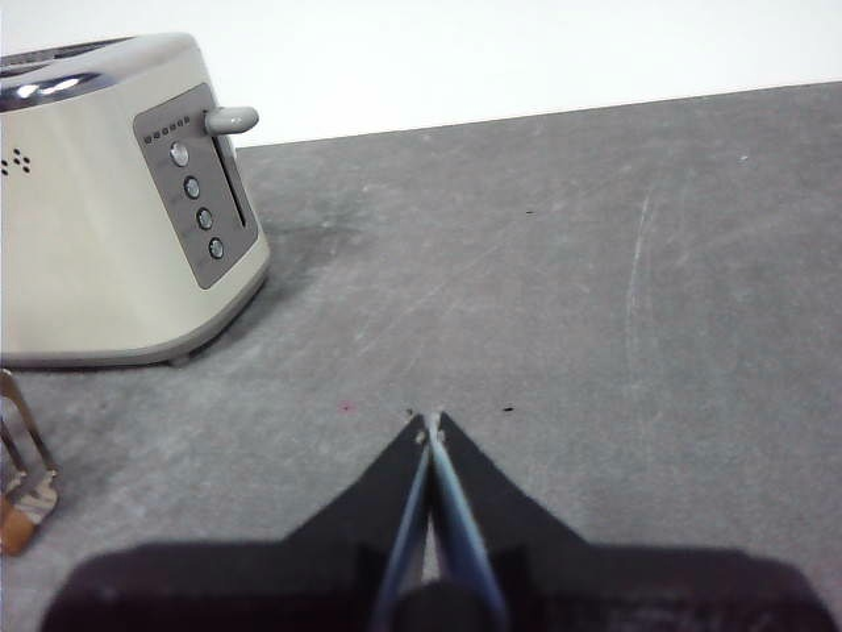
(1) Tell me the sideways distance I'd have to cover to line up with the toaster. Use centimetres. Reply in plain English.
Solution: Close to 16.7 centimeters to the left.
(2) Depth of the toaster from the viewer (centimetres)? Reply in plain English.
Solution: The depth is 33.7 centimeters.
